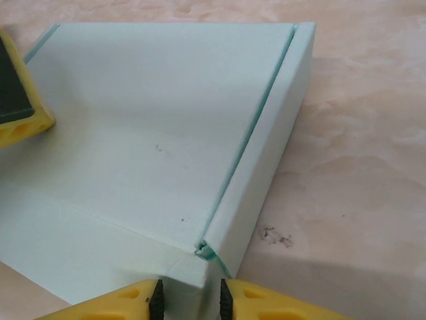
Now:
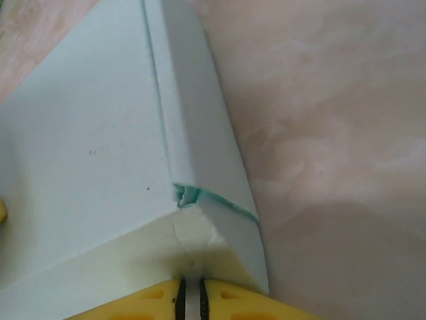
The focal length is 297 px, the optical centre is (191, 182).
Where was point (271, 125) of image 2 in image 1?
[320, 103]
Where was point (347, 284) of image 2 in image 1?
[366, 203]
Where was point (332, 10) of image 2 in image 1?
[374, 47]
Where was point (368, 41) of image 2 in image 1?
[396, 70]
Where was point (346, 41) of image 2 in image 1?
[381, 66]
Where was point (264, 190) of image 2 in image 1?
[310, 141]
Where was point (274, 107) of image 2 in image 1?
[324, 92]
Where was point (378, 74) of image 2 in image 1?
[400, 90]
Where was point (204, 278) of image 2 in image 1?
on the gripper
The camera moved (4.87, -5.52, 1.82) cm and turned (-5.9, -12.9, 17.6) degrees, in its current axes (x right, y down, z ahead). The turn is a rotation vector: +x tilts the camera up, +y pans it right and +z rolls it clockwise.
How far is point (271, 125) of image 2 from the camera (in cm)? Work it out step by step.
Match in image 1: (320, 103)
Lens distortion: small
Without the rotation = (320, 103) rotated by (5.9, 12.9, -17.6) degrees = (374, 3)
Parallax in y = 3 - 125 = -122 px
Pixels from centre = 3 - 182 = -179 px
Depth = (focal length * move down - pixels from centre * move ahead) / parallax = (297 * (-5.52) - (-179) * 1.82) / (-122) = (-1639.44 - (-325.78)) / (-122) = -1313.66 / (-122) = 10.8 cm
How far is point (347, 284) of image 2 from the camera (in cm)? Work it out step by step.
Match in image 1: (366, 203)
Lens distortion: small
Without the rotation = (366, 203) rotated by (5.9, 12.9, -17.6) degrees = (466, 98)
Parallax in y = 98 - 284 = -186 px
Pixels from centre = 98 - 182 = -84 px
Depth = (focal length * move down - pixels from centre * move ahead) / parallax = (297 * (-5.52) - (-84) * 1.82) / (-186) = (-1639.44 - (-152.88)) / (-186) = -1486.56 / (-186) = 8.0 cm
